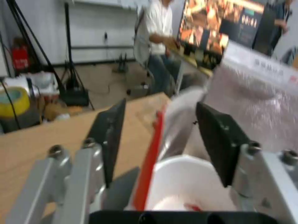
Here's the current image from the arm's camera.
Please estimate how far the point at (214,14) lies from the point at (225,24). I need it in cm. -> ~10.3 centimeters.
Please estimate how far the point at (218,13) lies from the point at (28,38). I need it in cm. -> ~233.8 centimeters.
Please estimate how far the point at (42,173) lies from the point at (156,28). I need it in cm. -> ~199.8 centimeters.
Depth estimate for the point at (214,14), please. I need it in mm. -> ~1210 millimeters.
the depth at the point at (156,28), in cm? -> ~188.7 centimeters.
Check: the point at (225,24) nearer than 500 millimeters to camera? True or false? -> False.
